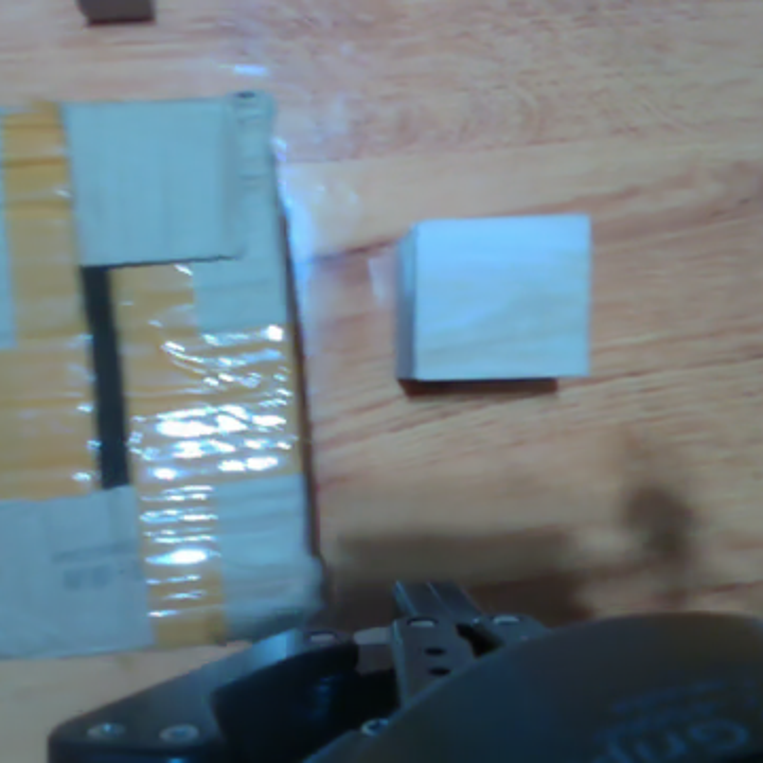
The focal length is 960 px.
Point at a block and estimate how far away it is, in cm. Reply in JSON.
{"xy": [492, 302], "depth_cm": 33.7}
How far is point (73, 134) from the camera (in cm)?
28.5
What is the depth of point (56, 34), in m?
0.40
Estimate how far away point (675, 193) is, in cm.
39.6
